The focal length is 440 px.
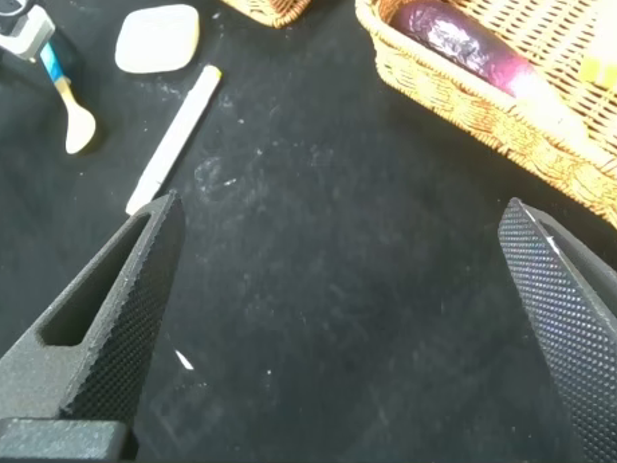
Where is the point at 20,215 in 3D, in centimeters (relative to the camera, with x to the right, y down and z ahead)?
(-30.1, -1.7, 45.3)

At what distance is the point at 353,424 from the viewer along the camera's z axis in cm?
28.9

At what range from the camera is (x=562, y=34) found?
29.8cm

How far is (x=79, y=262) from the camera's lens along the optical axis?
0.409 meters

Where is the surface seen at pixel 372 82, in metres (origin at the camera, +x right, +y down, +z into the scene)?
(0.051, -0.119, 0.349)

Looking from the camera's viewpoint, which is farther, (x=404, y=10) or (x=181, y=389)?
(x=181, y=389)

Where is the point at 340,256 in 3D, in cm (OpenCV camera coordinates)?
(2.3, 1.9, 32.2)

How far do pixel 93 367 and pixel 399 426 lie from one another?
24.8 cm

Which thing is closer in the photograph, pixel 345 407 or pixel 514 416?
pixel 514 416

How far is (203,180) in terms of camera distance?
38.4 cm

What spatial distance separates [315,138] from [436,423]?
0.225 m

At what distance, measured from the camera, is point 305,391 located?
1.005 ft

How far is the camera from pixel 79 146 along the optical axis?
1.431 ft

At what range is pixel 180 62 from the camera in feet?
1.381

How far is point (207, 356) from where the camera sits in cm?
34.0

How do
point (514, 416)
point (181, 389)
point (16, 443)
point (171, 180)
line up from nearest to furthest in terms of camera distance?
point (16, 443) → point (514, 416) → point (181, 389) → point (171, 180)

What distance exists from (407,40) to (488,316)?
7.06 inches

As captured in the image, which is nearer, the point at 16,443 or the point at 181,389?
the point at 16,443

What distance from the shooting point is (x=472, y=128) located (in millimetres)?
301

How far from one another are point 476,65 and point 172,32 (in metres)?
0.298

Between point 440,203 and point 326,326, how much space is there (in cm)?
11.9

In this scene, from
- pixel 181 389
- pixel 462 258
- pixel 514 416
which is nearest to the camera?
pixel 514 416

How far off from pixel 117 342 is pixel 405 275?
242 millimetres
